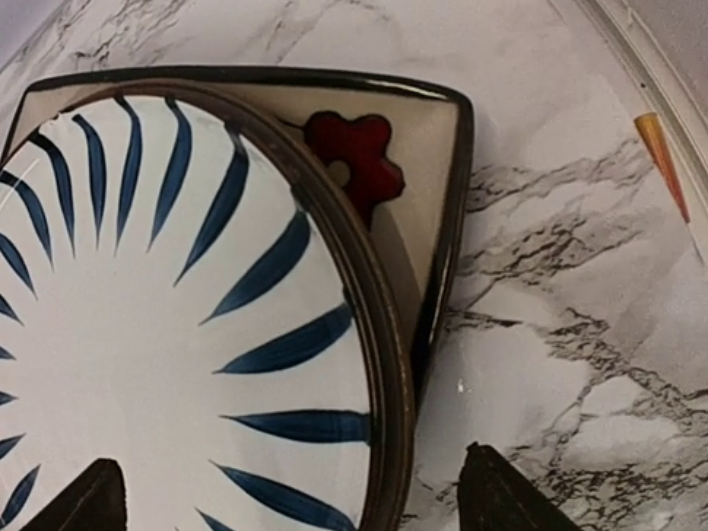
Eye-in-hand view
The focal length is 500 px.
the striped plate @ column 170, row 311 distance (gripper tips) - 2.8 in
